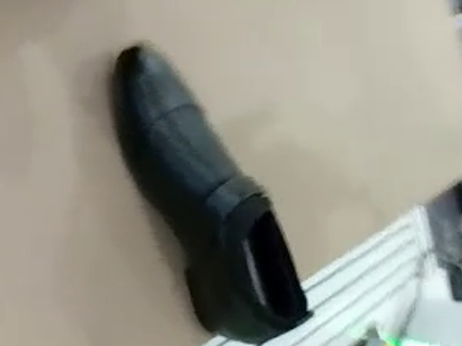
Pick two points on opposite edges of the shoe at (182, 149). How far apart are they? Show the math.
Real size ~ 26.4 cm
Opposite edges: (135, 47), (270, 338)
Apparent size = sqrt((270 - 135)**2 + (338 - 47)**2) = 321 px
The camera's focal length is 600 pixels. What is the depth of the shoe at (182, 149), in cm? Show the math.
Distance = focal length * real size / apparent size = 600 * 26.4 / 321 = 49.3 cm
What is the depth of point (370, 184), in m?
0.723
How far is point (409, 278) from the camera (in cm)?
100.8
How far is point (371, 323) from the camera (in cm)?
93.4
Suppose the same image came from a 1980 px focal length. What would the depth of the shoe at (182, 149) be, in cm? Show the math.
Distance = focal length * real size / apparent size = 1980 * 26.4 / 321 = 162.8 cm
